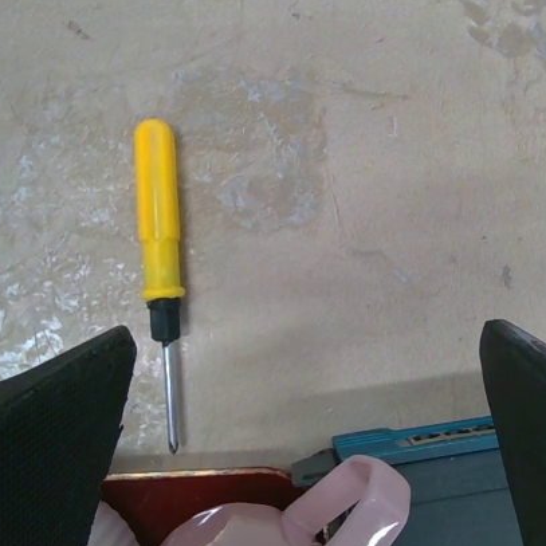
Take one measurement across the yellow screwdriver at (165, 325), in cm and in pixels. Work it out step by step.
Physical size ~ 14.8 cm
Edges: (154, 119), (172, 452)
Size in the image = sqrt((172 - 154)**2 + (452 - 119)**2) = 333 px
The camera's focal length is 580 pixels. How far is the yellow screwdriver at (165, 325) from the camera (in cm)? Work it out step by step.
Depth = focal length * physical size / size in the image = 580 * 14.8 / 333 = 25.8 cm
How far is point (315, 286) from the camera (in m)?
0.273
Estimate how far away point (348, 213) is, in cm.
27.9
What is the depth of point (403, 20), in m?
0.293
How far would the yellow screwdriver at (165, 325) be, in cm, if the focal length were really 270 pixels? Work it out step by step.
Depth = focal length * physical size / size in the image = 270 * 14.8 / 333 = 12.0 cm
